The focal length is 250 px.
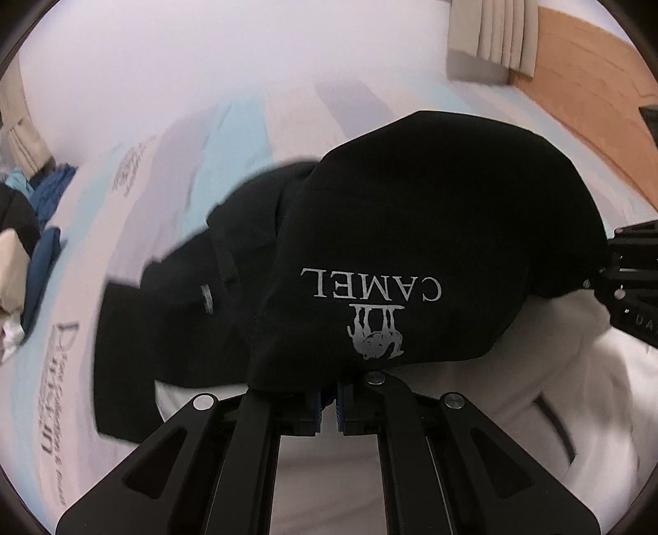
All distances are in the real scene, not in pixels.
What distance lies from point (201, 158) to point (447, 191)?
0.483m

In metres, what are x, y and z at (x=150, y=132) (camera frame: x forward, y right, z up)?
(0.579, -0.575, 0.441)

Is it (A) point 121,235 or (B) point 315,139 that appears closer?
(A) point 121,235

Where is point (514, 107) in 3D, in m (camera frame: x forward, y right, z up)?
(0.575, 0.659, 0.567)

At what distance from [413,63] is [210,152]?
0.771 metres

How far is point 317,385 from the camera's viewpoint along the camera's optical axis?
0.249ft

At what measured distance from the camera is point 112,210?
36.4 cm

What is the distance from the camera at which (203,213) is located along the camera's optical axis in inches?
12.32

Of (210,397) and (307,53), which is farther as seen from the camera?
(307,53)

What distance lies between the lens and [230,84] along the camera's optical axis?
59.8 centimetres

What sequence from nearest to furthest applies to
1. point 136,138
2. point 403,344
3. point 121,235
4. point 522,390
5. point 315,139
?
point 403,344, point 522,390, point 121,235, point 315,139, point 136,138

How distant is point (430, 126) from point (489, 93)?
100.4 centimetres

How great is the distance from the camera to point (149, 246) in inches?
11.13

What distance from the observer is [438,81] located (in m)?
0.668

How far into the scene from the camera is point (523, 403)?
115mm

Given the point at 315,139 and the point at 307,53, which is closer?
the point at 315,139

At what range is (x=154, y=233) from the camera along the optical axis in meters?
0.299

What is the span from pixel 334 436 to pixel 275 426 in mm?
84

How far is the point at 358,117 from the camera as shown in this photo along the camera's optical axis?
0.471 metres

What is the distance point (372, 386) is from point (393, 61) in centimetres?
97.0

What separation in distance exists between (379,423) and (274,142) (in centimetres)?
47.0

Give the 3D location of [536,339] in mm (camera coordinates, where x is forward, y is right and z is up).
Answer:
(144, 164, -56)

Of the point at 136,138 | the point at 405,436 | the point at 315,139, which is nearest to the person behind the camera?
the point at 405,436
